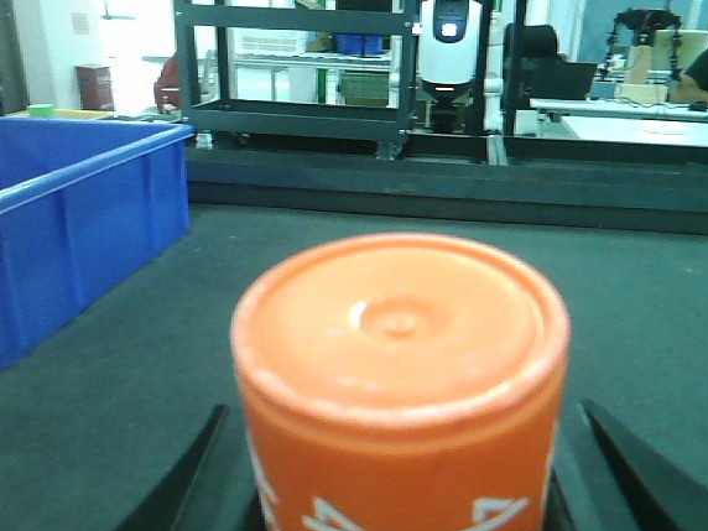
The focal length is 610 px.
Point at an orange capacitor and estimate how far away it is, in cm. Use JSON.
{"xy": [397, 410], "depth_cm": 7.2}
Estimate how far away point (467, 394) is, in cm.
7.4
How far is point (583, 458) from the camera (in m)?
0.093
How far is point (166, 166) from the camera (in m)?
0.878
